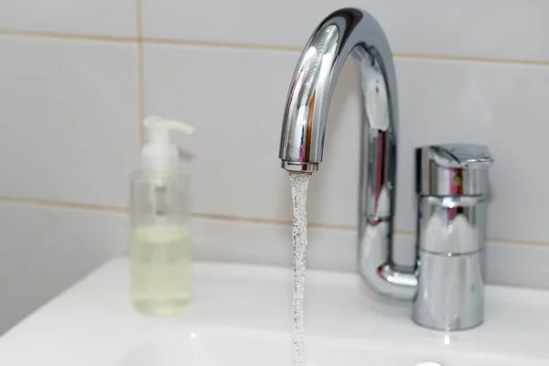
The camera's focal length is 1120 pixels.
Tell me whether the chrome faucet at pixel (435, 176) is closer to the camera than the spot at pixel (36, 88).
yes

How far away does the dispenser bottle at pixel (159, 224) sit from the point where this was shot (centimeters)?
89.9cm

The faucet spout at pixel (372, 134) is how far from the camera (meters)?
0.845m

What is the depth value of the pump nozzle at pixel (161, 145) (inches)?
33.9in

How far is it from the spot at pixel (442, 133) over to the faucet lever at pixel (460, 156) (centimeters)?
7.9cm

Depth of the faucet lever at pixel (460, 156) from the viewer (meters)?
0.817m

